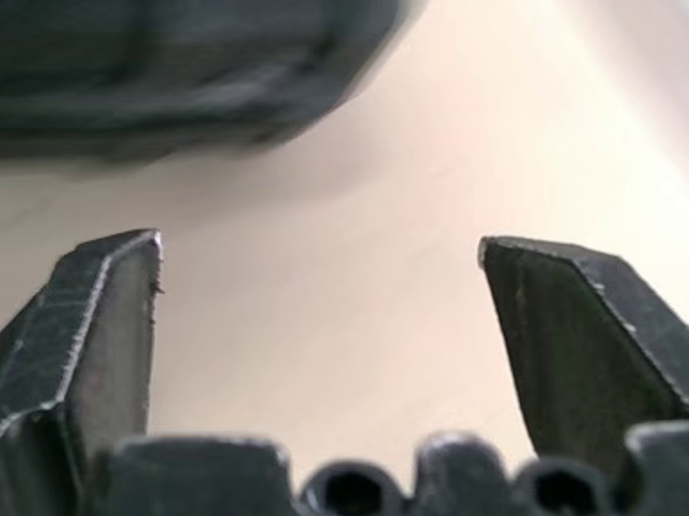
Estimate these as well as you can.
Depth order question: does pixel x=597, y=258 come after pixel x=45, y=401 going away from the camera?
=> Yes
Let me know the depth of pixel x=599, y=255. I need it in mm. Digits only.
=> 83
Would you say pixel x=538, y=433 sits under 61 mm away from the camera?
=> No
Tell me the distance from the viewpoint to pixel x=41, y=360. I need it in mm. Digits only.
=> 63
Determine whether pixel x=556, y=463 is positioned at a distance of less than 50 mm from the camera.
=> No
Pixel x=552, y=306 closer than 130 mm to the lens?
=> Yes
